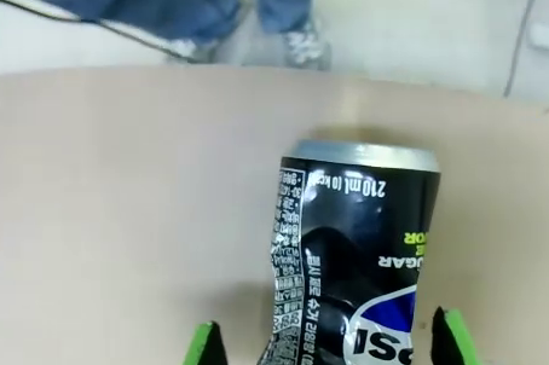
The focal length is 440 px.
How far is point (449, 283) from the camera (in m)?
0.17
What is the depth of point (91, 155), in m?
0.17
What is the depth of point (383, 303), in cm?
13.0
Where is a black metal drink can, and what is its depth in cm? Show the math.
Pixel: (350, 320)
Edge pixels: (274, 300), (414, 317)
Span in the image = √((414 − 274)² + (317 − 300)²) = 141 px
True span ≈ 4.5 cm
Depth = focal length × true span ÷ span in the image = 440 × 4.5 ÷ 141 = 14.0 cm
